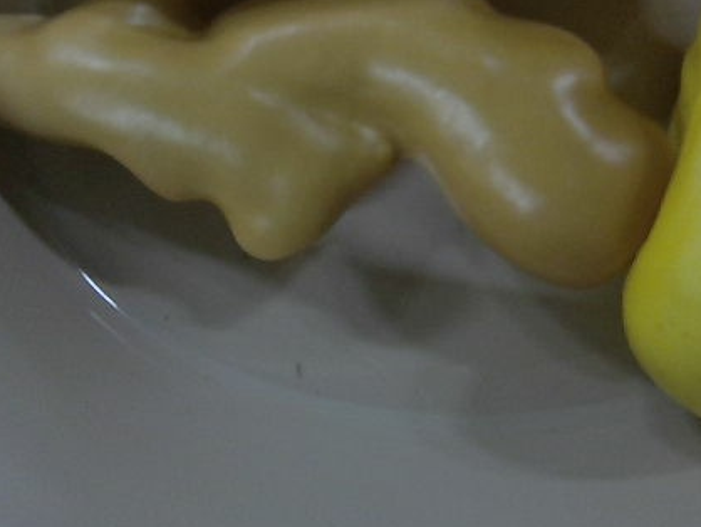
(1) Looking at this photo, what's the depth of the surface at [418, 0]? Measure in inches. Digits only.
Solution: 5.1
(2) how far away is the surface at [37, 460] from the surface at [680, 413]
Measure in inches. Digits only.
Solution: 4.6
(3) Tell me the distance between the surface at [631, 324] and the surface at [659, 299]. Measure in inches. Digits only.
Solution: 0.3
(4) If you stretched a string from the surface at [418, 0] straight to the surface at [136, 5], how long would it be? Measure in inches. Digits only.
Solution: 2.0
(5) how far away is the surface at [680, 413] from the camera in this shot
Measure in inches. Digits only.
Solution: 5.7
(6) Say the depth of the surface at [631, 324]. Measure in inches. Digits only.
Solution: 5.0
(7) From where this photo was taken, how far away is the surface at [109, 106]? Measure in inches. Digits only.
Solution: 5.5
